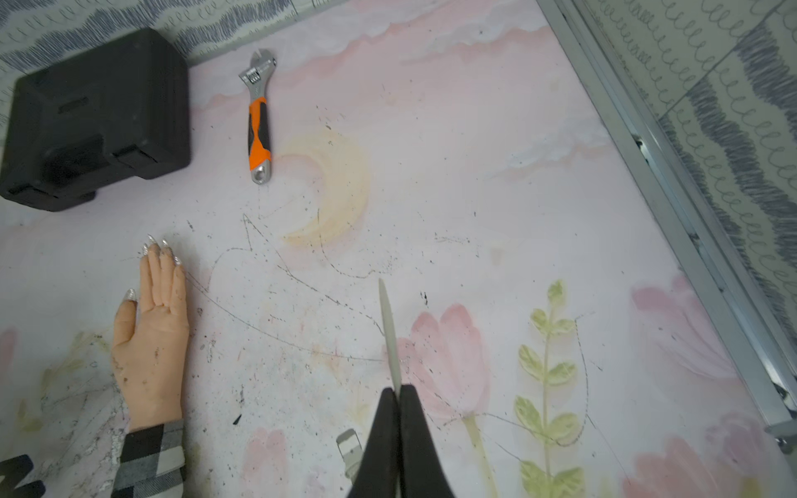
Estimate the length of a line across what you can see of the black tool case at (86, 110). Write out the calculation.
Real size: about 18.6 cm
Endpoints: (68, 59), (111, 182)
Size in pixels = sqrt((111 - 68)^2 + (182 - 59)^2) = 130 px
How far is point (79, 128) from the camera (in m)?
0.361
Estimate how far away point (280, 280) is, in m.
0.337
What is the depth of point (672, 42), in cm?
31.3
